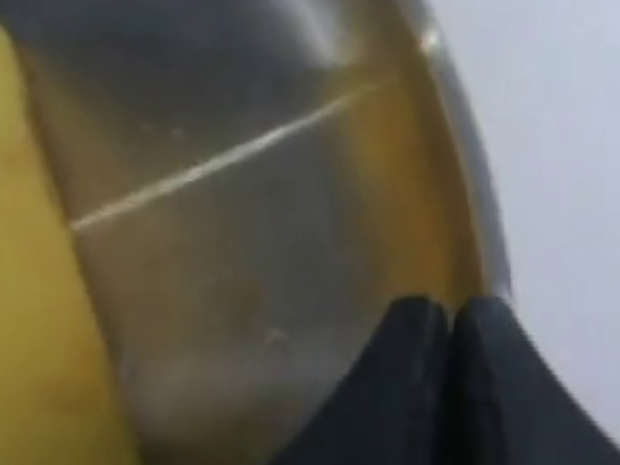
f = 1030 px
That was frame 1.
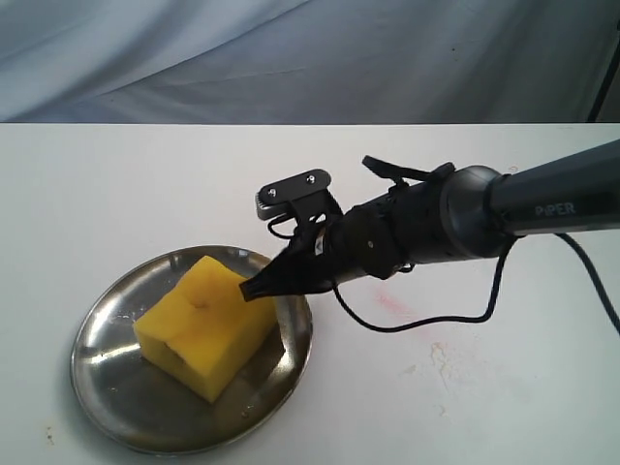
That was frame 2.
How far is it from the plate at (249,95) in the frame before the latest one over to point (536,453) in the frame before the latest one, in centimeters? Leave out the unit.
9.7
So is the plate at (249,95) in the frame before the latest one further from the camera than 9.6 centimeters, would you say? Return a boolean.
true
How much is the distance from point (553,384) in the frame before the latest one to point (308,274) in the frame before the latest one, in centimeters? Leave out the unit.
6.8
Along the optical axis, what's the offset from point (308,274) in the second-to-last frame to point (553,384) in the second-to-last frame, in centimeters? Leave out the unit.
-6.4
